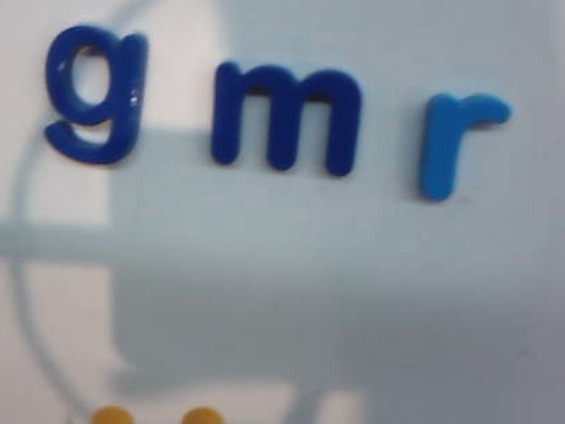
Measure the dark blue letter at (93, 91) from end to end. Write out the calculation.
True size ≈ 3.1 cm
Edges: (87, 161), (99, 29)
Size in the image = √((99 − 87)² + (161 − 29)²) = 133 px
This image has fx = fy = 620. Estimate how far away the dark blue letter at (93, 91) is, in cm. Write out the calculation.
Depth = focal length × true size ÷ size in the image = 620 × 3.1 ÷ 133 = 14.5 cm
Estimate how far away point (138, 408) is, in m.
0.18
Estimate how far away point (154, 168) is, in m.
0.15
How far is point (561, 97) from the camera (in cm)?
13.5
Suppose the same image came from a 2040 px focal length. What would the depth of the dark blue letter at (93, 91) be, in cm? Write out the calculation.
Depth = focal length × true size ÷ size in the image = 2040 × 3.1 ÷ 133 = 47.5 cm
